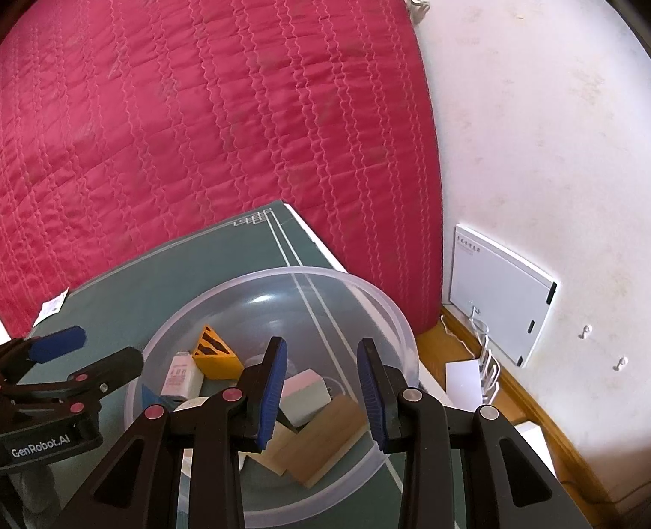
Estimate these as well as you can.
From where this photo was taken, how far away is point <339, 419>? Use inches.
5.4 in
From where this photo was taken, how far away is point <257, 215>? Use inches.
21.1 in
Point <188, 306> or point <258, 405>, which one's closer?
point <258, 405>
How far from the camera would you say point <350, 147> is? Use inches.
24.6 in
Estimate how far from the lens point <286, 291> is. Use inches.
10.1 in
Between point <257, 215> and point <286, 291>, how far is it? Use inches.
12.8 in
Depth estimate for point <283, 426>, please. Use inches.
5.5 in
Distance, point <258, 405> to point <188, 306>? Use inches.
7.9 in
